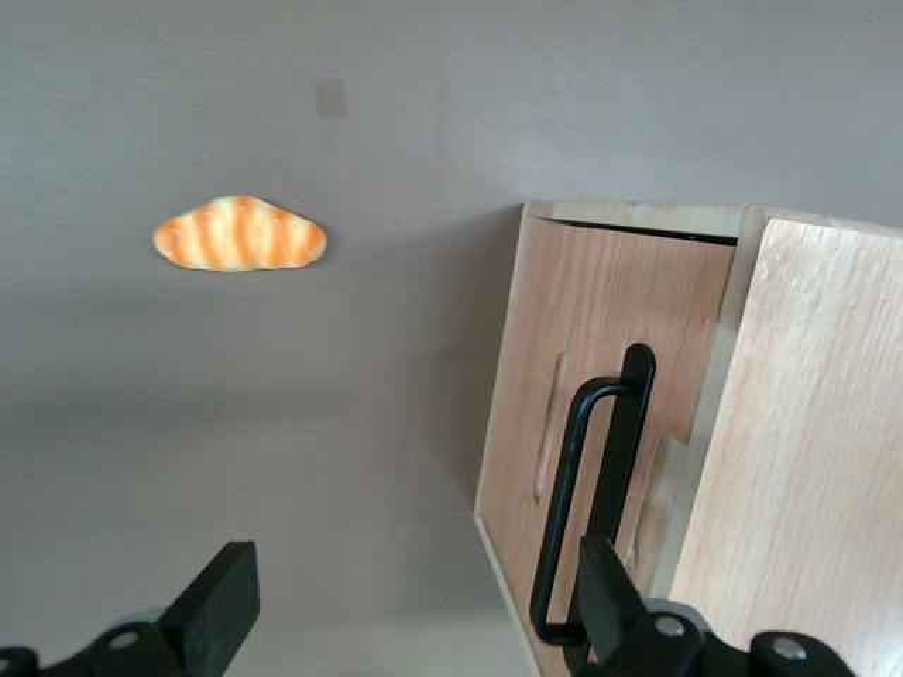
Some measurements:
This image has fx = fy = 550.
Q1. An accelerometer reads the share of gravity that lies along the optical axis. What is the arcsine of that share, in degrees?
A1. approximately 73 deg

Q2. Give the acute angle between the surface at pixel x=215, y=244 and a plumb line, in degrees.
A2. approximately 82 deg

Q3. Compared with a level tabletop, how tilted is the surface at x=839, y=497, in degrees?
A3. approximately 0 deg

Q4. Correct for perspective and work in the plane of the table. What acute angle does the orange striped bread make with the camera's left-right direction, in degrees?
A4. approximately 1 deg

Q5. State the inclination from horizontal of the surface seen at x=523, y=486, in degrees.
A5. approximately 89 deg

